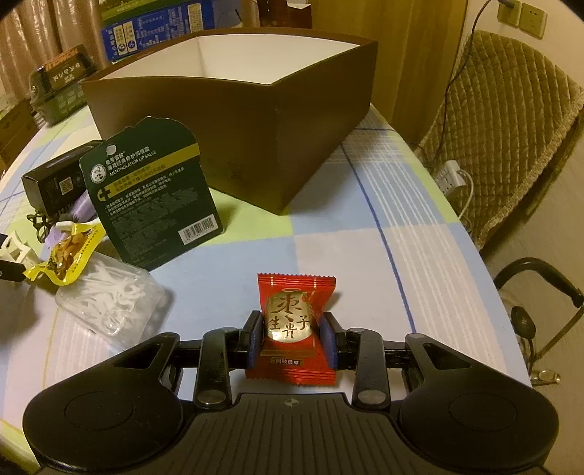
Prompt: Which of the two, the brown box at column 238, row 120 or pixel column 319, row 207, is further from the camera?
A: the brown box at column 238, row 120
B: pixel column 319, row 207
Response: B

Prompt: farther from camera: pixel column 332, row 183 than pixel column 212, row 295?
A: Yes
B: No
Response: A

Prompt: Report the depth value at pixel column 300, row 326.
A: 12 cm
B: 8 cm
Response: A

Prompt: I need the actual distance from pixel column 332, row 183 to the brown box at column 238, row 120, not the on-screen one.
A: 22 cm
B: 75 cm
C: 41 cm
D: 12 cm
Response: D

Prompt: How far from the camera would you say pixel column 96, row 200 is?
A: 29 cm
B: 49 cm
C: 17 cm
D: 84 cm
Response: C

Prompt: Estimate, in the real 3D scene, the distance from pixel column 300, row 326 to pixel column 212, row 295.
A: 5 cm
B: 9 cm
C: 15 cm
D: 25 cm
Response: B

